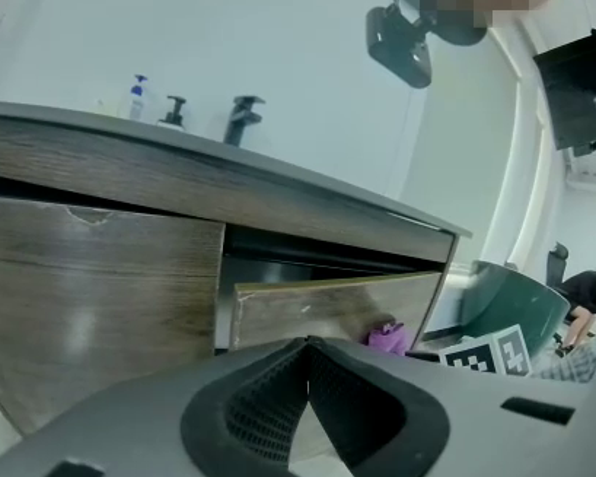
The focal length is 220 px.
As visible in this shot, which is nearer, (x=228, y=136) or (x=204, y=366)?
(x=204, y=366)

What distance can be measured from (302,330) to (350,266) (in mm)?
115

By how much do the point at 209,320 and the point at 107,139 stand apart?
203 millimetres

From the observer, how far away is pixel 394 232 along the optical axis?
0.927ft

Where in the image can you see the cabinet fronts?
(76,292)

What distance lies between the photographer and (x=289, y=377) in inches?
3.61

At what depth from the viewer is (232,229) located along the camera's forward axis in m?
0.228

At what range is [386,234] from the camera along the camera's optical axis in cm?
27.9

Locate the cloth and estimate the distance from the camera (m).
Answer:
(385, 333), 0.299 m

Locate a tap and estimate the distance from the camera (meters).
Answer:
[244,117], 0.469 meters

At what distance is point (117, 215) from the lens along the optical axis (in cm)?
16.2

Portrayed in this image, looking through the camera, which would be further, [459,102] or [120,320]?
[459,102]

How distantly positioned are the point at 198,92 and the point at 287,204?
21.81 inches

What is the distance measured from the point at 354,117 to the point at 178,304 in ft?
2.553

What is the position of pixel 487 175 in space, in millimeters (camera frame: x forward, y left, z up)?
(1341, -1457, 467)

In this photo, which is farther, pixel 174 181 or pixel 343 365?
pixel 174 181

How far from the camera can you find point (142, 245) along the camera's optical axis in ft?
0.587

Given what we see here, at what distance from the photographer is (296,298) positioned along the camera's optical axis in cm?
21.5

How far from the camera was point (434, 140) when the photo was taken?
99.2 cm

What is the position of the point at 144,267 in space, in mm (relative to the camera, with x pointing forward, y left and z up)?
(186, 146, -29)
